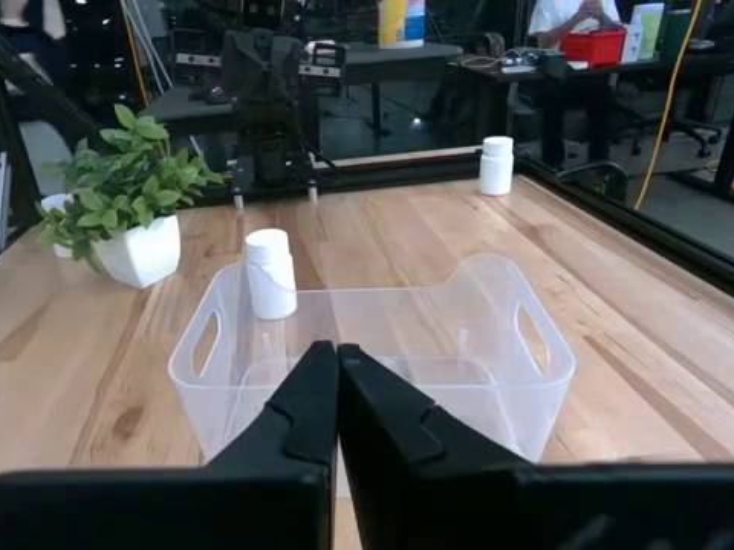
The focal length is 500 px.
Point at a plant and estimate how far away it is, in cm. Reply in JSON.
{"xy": [130, 184], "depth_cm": 45.2}
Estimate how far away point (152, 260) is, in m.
0.502
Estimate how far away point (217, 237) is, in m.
0.622
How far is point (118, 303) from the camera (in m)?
0.493
